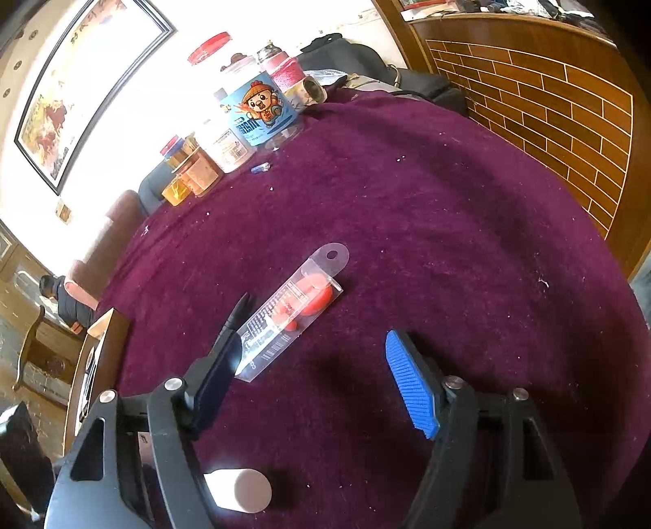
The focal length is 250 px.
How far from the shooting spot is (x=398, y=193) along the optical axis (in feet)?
0.582

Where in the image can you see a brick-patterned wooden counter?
(570, 114)

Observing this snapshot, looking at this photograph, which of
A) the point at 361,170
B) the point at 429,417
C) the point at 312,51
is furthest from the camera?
the point at 312,51

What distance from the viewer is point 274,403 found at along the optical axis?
13.2 centimetres

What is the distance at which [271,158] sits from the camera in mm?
361

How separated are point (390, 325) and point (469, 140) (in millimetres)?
150

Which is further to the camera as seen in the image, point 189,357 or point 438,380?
point 189,357

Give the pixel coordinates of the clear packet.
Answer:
(293, 309)

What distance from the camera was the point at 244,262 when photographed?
23.1 centimetres

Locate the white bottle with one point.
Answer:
(240, 488)

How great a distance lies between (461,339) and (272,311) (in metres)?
0.114

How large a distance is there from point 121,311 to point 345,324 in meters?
0.458

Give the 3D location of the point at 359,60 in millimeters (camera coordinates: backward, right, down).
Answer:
(-999, 251, -1119)

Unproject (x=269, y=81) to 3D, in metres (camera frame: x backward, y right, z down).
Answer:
(-0.306, -0.068, -0.287)

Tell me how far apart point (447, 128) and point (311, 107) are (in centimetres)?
27.2

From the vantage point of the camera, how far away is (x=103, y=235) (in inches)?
47.85

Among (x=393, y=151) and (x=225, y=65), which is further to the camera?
(x=225, y=65)

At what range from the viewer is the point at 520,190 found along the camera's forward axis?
105 mm

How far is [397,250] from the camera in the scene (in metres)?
0.150

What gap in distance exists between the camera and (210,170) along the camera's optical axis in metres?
0.436
